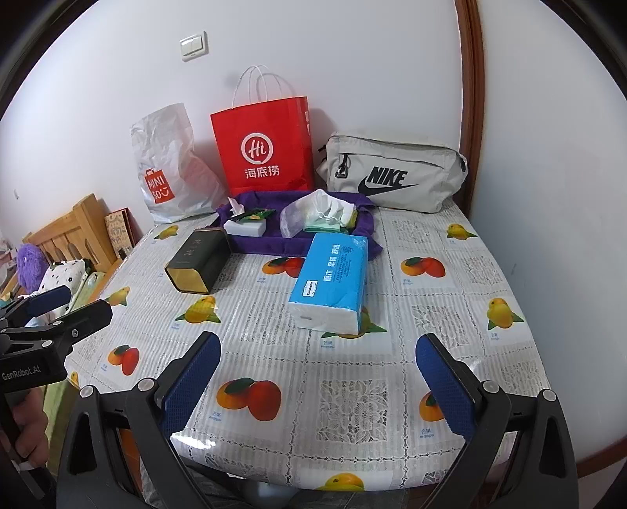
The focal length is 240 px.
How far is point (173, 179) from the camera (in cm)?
50.2
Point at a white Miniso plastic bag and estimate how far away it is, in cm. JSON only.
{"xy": [179, 186], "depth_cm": 52.2}
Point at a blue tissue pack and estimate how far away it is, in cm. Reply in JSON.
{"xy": [327, 294], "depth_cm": 29.8}
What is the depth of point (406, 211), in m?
0.56
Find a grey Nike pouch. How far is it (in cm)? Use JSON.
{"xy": [397, 170], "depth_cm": 51.3}
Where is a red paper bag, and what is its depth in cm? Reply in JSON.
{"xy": [264, 140], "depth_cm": 52.1}
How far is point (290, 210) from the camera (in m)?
0.51
